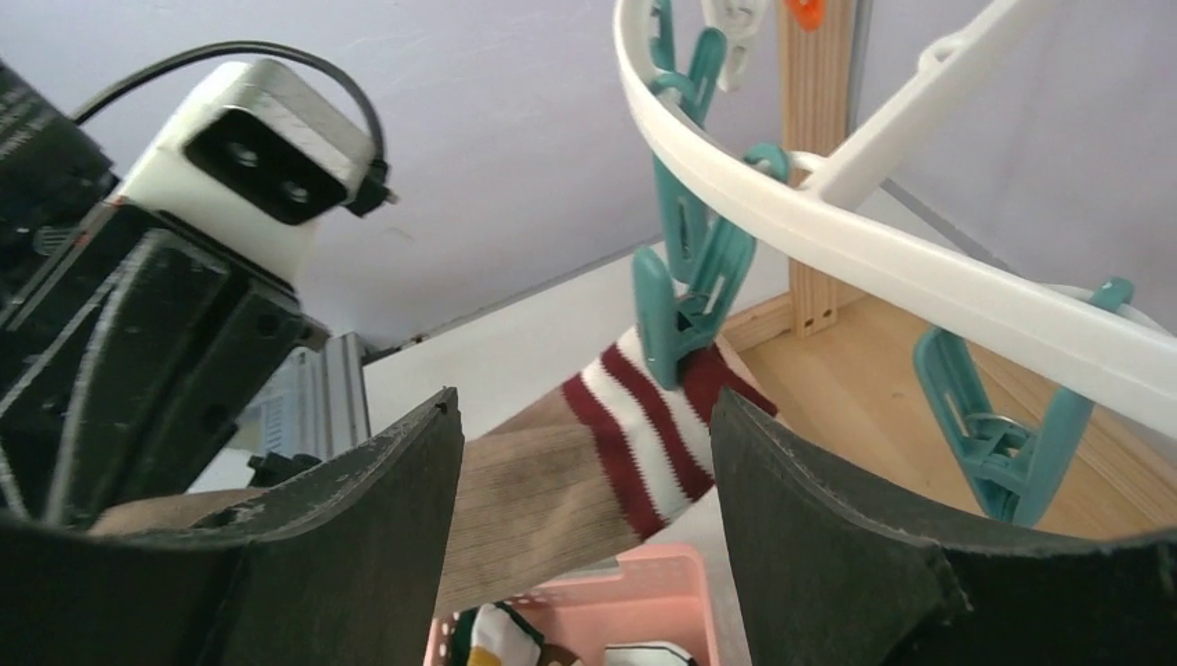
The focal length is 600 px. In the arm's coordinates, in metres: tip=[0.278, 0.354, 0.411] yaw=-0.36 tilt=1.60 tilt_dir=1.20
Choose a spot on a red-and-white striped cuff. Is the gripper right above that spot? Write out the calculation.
Red-and-white striped cuff: at (634, 440)
Going straight down, the gripper lands at: (621, 483)
Gap right in the image ≈ 0.006 m
Gap up in the image ≈ 0.012 m
Image right, in the arm's axes = (cos(yaw), sin(yaw)) = (cos(-0.36), sin(-0.36)) = (0.936, -0.352)
Image up, in the arm's axes = (-sin(yaw), cos(yaw)) = (0.352, 0.936)
Move = gap right · image right + gap up · image up = 0.006 · (0.936, -0.352) + 0.012 · (0.352, 0.936) = (0.010, 0.009) m
Target = tip + move = (0.278, 0.354) + (0.010, 0.009) = (0.288, 0.363) m
Length of the move = √(0.010² + 0.009²) = 0.013 m
Lined up (within 0.02 m)? 0.013 < 0.02, so yes
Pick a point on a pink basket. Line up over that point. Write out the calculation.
Pink basket: at (639, 604)
Going straight down, the gripper lands at: (621, 483)
Gap right in the image ≈ -0.050 m (measured parallel to the ground, though from here the point appears right of the landing spot)
Gap up in the image ≈ 0.071 m (measured parallel to the ground, though from here the point appears below the landing spot)
Image right, in the arm's axes = (cos(yaw), sin(yaw)) = (cos(-0.36), sin(-0.36)) = (0.936, -0.352)
Image up, in the arm's axes = (-sin(yaw), cos(yaw)) = (0.352, 0.936)
Move = gap right · image right + gap up · image up = -0.050 · (0.936, -0.352) + 0.071 · (0.352, 0.936) = (-0.022, 0.084) m
Target = tip + move = (0.278, 0.354) + (-0.022, 0.084) = (0.256, 0.438) m
Length of the move = √((-0.022)² + 0.084²) = 0.087 m
Already lined up (within 0.02 m)? 0.087 ≥ 0.02, so no
